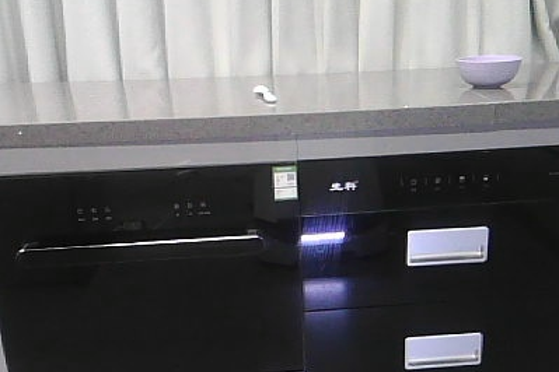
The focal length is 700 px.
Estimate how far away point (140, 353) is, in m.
1.409
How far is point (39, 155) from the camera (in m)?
1.242
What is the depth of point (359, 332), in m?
1.441
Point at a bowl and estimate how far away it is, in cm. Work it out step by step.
Location: (482, 70)
Edge pixels: (460, 71), (516, 71)
Size in pixels = 516 − 460 = 56 px
Actual size ≈ 11.0 cm
Depth = focal length × actual size ÷ size in pixels = 700 × 11.0 ÷ 56 = 137.5 cm
